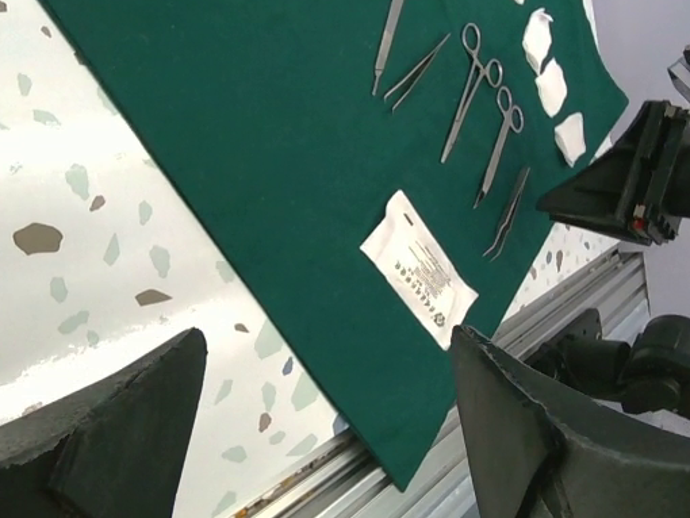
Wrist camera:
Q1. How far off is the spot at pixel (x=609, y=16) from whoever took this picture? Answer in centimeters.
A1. About 70.3 centimeters.

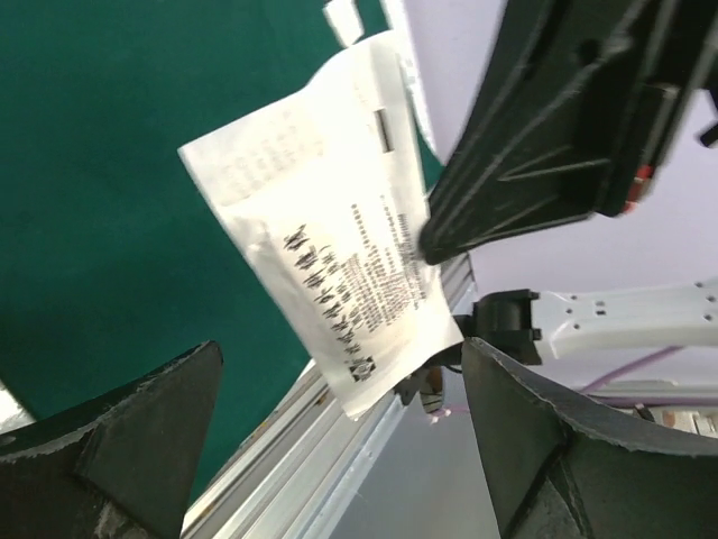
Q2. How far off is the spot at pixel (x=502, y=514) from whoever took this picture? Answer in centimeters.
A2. About 11.0 centimeters.

